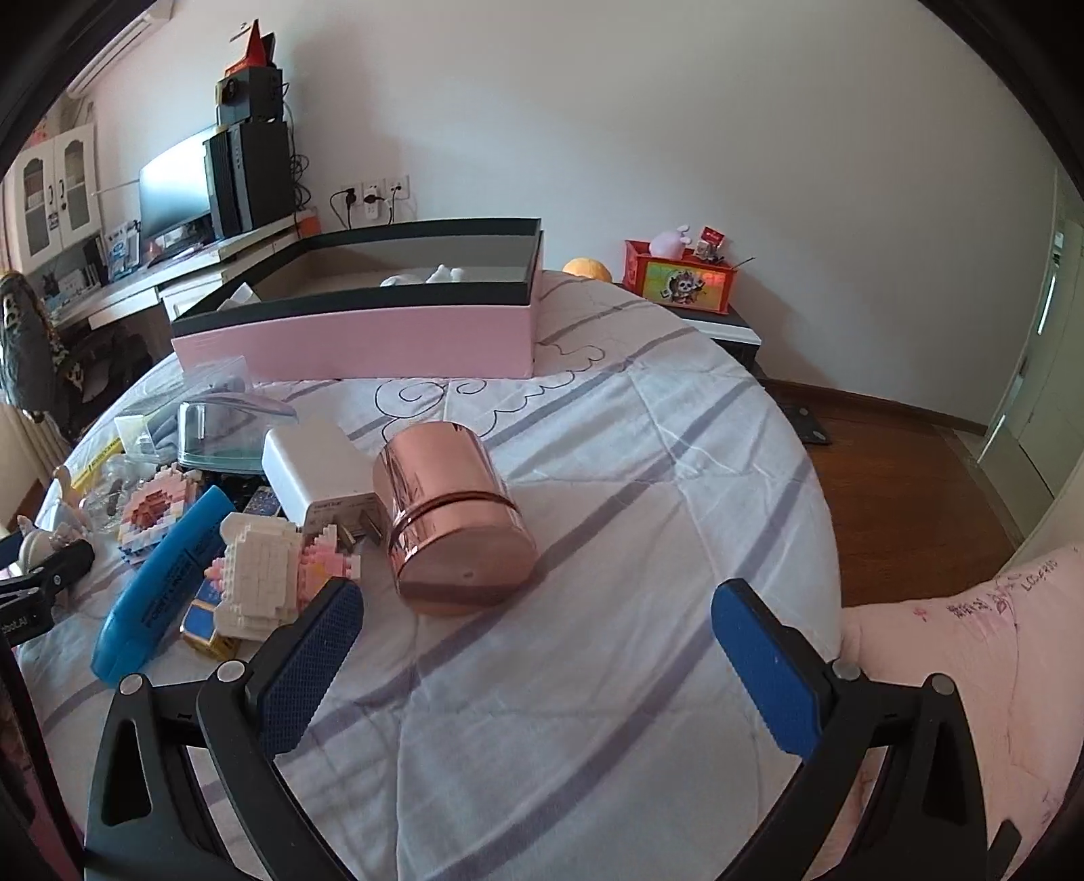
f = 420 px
Getting the white brick-built model to the shiny rose-gold metal cylinder tin located at (452,522) means moving it which way on screen, right or left? right
Holding the camera still, in which sideways direction must the white power adapter be moved to be centred in the image? right
Would you say the shiny rose-gold metal cylinder tin located at (452,522) is narrower than 80 millimetres? Answer yes or no. yes
